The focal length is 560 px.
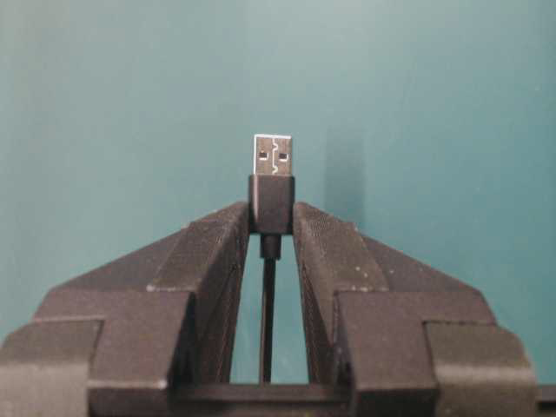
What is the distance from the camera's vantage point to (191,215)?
0.204 m

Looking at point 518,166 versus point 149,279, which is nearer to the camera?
point 149,279

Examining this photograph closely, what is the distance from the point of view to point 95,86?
0.208 meters

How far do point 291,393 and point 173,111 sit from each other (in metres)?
0.155

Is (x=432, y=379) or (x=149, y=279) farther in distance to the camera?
(x=149, y=279)

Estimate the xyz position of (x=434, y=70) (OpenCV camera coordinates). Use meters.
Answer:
(0.065, -0.059, 0.229)

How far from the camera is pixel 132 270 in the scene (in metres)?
0.092

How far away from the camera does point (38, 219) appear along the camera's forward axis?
0.196 m

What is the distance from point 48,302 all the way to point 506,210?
0.189 metres

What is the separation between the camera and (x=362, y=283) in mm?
88

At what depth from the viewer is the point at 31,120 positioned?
0.202 meters

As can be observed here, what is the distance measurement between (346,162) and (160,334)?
152 millimetres

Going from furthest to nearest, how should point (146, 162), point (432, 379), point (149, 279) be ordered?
point (146, 162)
point (149, 279)
point (432, 379)

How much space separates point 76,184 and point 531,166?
0.577 feet

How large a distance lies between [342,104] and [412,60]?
36 millimetres

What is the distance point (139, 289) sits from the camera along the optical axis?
0.084 metres

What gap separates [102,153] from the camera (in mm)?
204

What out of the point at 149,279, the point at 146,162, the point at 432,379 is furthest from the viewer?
the point at 146,162

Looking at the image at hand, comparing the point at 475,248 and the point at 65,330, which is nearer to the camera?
the point at 65,330

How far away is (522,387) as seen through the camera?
0.224 ft

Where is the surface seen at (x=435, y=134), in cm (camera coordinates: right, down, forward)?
(6.4, -3.2, 22.4)

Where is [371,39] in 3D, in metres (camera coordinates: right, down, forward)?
(0.039, -0.071, 0.227)

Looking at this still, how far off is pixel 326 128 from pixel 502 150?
0.073 m
